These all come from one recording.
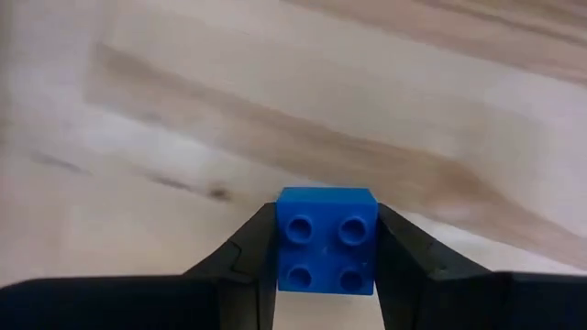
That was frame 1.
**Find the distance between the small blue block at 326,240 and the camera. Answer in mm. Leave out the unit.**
88

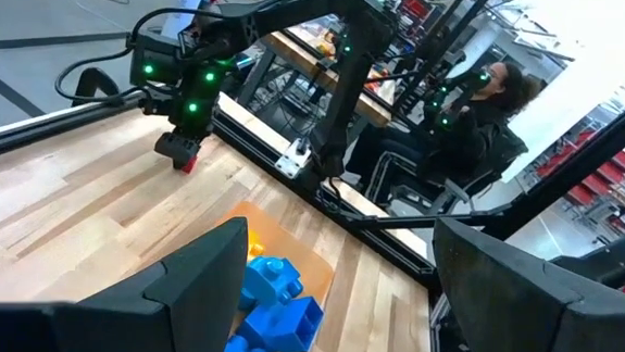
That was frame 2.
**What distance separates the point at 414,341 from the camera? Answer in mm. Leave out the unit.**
643

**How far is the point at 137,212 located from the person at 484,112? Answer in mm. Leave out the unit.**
1942

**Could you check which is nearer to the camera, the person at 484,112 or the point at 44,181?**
point at 44,181

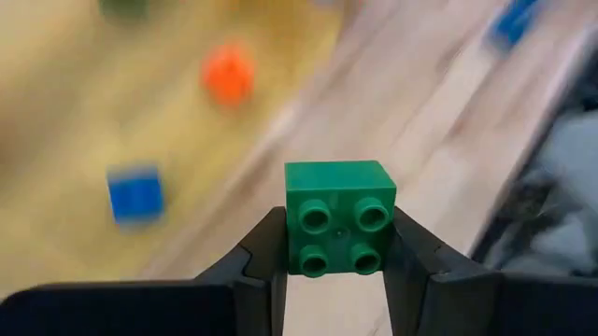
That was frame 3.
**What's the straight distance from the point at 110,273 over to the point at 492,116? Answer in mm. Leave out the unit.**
387

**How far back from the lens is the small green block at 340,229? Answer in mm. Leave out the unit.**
90

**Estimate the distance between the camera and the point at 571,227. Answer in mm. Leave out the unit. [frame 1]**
93

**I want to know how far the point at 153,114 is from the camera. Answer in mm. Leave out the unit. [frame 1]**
104

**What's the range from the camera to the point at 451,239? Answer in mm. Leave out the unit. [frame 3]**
301

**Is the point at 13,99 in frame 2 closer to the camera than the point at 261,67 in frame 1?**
No.

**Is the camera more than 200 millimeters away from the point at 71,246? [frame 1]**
No.

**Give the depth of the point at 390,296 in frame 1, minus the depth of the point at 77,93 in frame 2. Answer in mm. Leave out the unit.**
-573

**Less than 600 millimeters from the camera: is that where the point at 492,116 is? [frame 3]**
Yes.

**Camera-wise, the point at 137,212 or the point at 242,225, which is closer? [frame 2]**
point at 242,225

